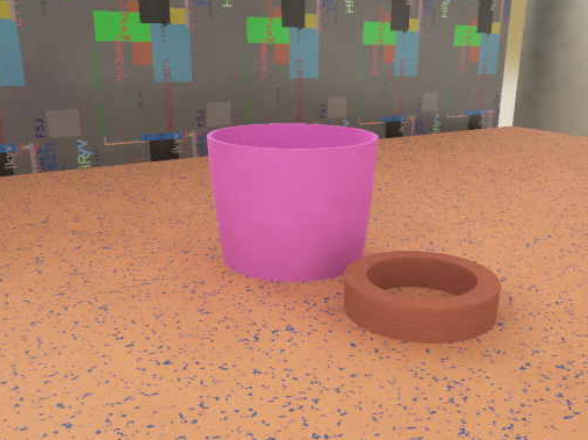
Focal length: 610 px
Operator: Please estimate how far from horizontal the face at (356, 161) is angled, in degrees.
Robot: about 87 deg
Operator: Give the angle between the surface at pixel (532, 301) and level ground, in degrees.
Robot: about 0 deg
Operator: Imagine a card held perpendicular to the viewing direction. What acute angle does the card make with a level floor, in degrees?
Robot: about 74 deg
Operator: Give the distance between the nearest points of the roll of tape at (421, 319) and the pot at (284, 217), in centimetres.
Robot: about 2.4 cm
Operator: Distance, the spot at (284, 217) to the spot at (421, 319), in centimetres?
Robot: about 13.2 cm
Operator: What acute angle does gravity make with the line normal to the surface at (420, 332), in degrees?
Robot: about 90 deg
